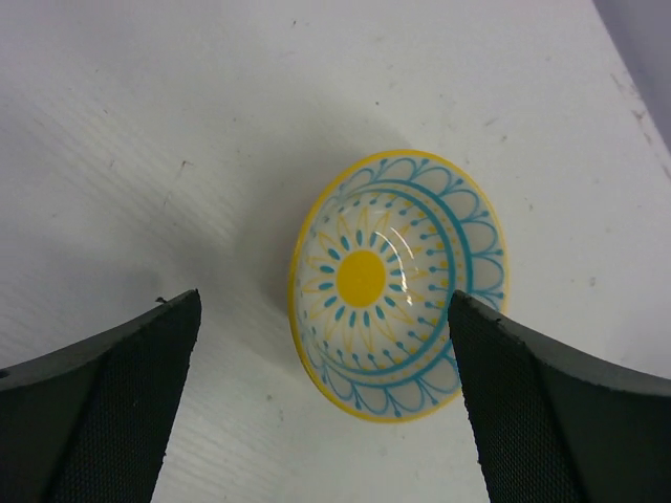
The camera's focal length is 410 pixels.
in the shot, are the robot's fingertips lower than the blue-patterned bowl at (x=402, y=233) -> yes
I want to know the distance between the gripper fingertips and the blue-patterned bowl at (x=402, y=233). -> 0.094 metres
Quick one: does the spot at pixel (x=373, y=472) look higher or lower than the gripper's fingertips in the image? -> lower
